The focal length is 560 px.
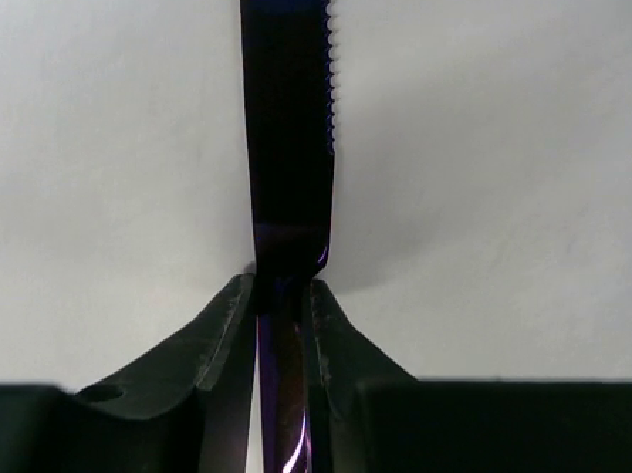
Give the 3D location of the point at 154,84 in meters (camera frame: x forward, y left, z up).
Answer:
(0.122, 0.036, 0.034)

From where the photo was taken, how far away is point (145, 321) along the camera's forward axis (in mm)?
153

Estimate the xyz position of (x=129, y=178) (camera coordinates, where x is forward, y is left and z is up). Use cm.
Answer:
(13.2, 4.5, 1.4)

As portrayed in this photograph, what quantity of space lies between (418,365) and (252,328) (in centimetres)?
5.8

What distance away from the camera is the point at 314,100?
121mm

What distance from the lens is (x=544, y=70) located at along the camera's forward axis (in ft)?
0.399

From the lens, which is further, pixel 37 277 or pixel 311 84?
pixel 37 277

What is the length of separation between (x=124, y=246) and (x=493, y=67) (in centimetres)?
9.8

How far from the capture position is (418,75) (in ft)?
0.400

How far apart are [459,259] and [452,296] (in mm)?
12

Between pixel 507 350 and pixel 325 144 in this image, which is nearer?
pixel 325 144

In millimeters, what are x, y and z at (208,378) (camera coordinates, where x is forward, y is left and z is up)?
(80, 16, -21)

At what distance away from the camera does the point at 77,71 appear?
0.120 meters

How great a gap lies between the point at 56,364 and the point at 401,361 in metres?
0.100

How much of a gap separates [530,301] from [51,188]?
0.127m

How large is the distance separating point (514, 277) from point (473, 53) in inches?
2.38

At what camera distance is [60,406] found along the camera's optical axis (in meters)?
0.036

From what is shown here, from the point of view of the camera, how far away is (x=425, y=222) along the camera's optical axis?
0.457ft

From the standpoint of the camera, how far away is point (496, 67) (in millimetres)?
121

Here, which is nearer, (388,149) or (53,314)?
(388,149)

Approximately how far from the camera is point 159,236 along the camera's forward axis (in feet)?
0.459
